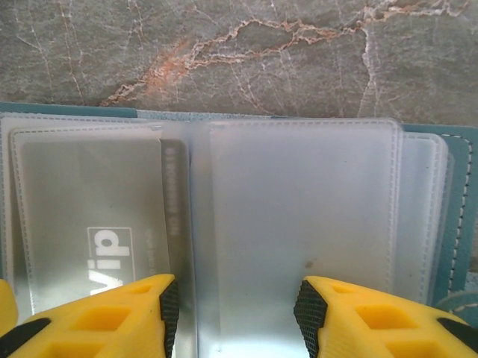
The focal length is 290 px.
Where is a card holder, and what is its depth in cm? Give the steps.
Pixel: (289, 193)
Opposite edges: (194, 237), (395, 237)
Apparent size = 395 - 194 = 201 px
True size: about 5.9 cm
Depth = focal length * true size / apparent size = 290 * 5.9 / 201 = 8.5 cm
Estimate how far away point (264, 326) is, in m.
0.090
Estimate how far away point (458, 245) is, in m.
0.082
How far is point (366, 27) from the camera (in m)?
0.083
